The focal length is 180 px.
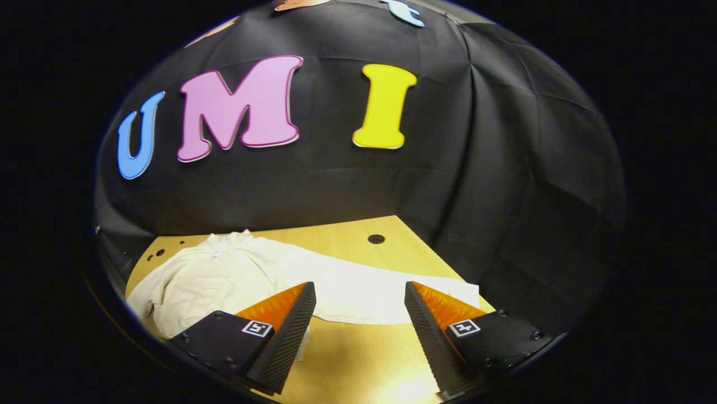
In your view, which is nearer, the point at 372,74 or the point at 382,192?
the point at 372,74

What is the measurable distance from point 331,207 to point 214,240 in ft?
1.477

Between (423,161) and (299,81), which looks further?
(423,161)

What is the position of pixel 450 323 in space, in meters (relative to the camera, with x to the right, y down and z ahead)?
(0.051, 0.075, 0.071)

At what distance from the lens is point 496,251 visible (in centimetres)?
54.9

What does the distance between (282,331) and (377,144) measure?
0.540m

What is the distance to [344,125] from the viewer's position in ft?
1.479

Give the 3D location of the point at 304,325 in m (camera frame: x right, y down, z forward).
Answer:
(-0.039, 0.095, 0.096)

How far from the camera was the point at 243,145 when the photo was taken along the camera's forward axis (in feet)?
1.227

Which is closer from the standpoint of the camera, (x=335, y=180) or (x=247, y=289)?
(x=247, y=289)

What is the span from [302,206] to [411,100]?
1.755 ft

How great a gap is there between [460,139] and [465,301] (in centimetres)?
66.1

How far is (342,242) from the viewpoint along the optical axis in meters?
0.531

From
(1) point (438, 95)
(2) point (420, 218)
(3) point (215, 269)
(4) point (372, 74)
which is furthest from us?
(2) point (420, 218)

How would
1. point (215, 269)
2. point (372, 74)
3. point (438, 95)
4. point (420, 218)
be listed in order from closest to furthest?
point (215, 269), point (372, 74), point (438, 95), point (420, 218)

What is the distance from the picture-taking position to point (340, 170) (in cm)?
52.3

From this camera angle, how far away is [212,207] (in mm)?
445

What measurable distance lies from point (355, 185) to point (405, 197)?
0.217 meters

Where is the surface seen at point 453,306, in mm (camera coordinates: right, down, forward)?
(62, 75, 90)

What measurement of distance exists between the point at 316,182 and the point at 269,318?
47.4cm

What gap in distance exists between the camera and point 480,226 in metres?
0.585

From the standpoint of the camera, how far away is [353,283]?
374mm

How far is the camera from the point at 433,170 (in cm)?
63.2
